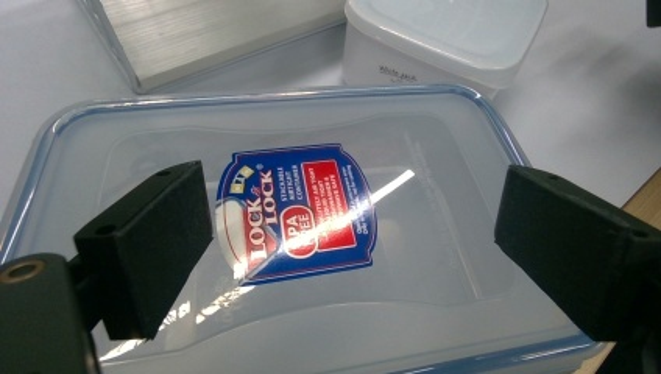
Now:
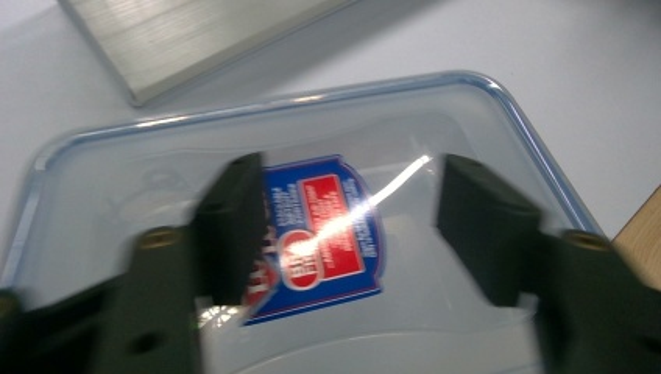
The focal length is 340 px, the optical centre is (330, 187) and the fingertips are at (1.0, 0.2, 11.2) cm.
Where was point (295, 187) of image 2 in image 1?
[297, 168]
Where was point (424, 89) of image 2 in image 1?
[418, 95]
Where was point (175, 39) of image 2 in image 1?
[183, 34]
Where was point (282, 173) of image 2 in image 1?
[286, 155]
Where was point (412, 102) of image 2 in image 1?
[406, 105]
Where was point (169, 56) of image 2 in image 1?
[176, 49]
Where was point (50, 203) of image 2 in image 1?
[58, 162]
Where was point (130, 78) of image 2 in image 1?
[137, 66]
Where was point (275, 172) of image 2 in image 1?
[278, 153]
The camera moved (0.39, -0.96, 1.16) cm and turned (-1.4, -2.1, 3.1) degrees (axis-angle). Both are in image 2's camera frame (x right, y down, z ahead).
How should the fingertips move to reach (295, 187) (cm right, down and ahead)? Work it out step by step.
In image 1: (297, 168)
Lens distortion: small
Corrected for the turn = (297, 168) rotated by (1.4, 2.1, -3.1) degrees = (308, 161)
Shift in y = 161 - 187 = -26 px
Pixels from centre = 161 - 187 = -26 px
Depth = (focal length * move down - pixels from centre * move ahead) / shift = (340 * (-0.96) - (-26) * 1.16) / (-26) = (-326.4 - (-30.16)) / (-26) = -296.24 / (-26) = 11.4 cm
Right of the camera = (x - centre x) * depth / focal length = (295 - 330) * 11.4 / 340 = -1.2 cm
Down from the camera = (y - centre y) * depth / focal length = (187 - 187) * 11.4 / 340 = 0.0 cm
From the fingertips = (right, down, depth) - fingertips = (-1.2, 0.0, 11.4) - (1.0, 0.2, 11.2) = (-2.2, -0.2, 0.2) cm
Between the fingers? maybe
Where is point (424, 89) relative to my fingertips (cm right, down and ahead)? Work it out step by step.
In image 1: (418, 95)
Lens distortion: small
Corrected for the turn = (418, 95) rotated by (1.4, 2.1, -3.1) degrees = (427, 80)
Shift in y = 80 - 89 = -9 px, too small to triangulate
Depth: about 23.9 cm
Right of the camera = (x - centre x) * depth / focal length = (424 - 330) * 23.9 / 340 = 6.6 cm
Down from the camera = (y - centre y) * depth / focal length = (89 - 187) * 23.9 / 340 = -6.9 cm
From the fingertips = (right, down, depth) - fingertips = (6.6, -6.9, 23.9) - (1.0, 0.2, 11.2) = (5.6, -7.1, 12.7) cm
Between the fingers? no
